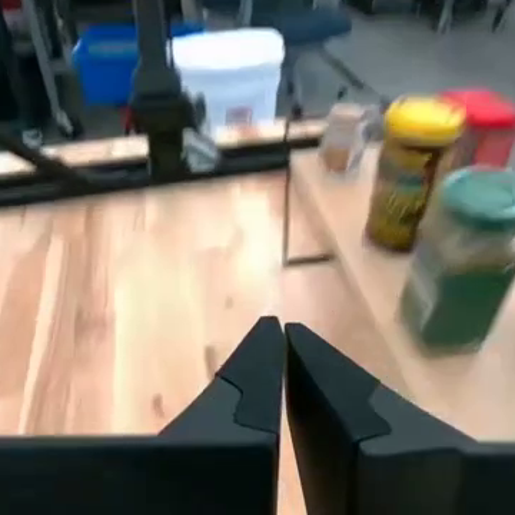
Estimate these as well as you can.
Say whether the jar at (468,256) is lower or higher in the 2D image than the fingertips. Higher.
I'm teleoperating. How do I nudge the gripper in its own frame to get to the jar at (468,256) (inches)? 4.1in to the right, 0.9in down and 4.9in forward.
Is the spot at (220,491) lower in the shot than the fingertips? Yes.
